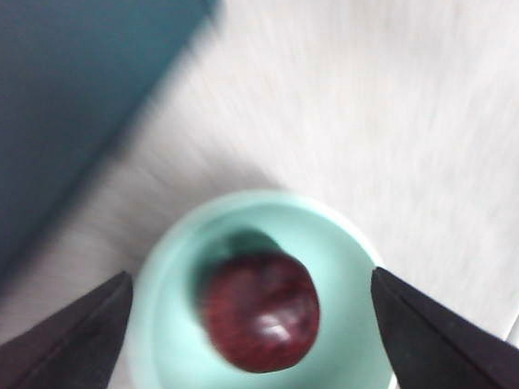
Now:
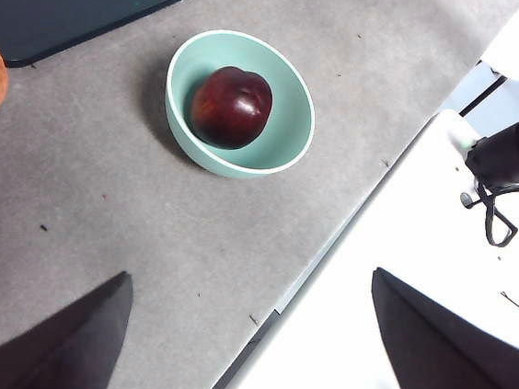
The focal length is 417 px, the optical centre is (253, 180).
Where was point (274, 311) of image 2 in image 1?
out of view
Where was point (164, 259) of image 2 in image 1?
out of view
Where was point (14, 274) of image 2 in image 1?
out of view
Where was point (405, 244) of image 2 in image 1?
out of view
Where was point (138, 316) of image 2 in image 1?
out of view
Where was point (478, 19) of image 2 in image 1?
out of view
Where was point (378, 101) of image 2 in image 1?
[510, 139]
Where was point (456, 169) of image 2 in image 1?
out of view
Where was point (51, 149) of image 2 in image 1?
out of view
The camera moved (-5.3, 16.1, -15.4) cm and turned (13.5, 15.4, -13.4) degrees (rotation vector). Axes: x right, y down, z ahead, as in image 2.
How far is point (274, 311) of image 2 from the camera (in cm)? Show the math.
Same point in image 1: out of view, so can't triangulate
Depth ≈ 32.7 cm
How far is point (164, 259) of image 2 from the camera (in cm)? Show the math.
Same point in image 1: out of view, so can't triangulate
Depth ≈ 29.9 cm
